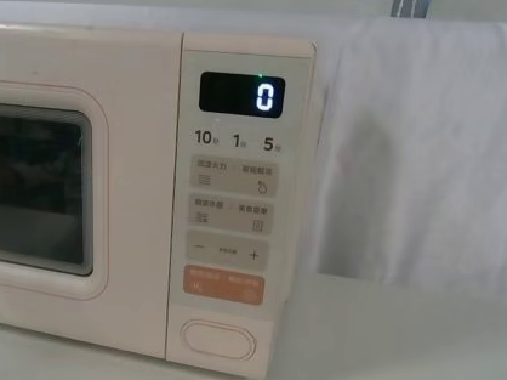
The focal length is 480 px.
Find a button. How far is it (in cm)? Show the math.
Position in the image: (220, 336)
Edges: (181, 333), (255, 346)
Span in pixels = sqrt((255 - 181)**2 + (346 - 333)**2) = 75 px
Actual span ~ 5.8 cm
Distance = focal length * actual span / span in pixels = 480 * 5.8 / 75 = 37.1 cm
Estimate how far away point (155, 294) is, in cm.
36.4
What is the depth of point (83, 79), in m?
0.318
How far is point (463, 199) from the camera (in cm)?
60.7
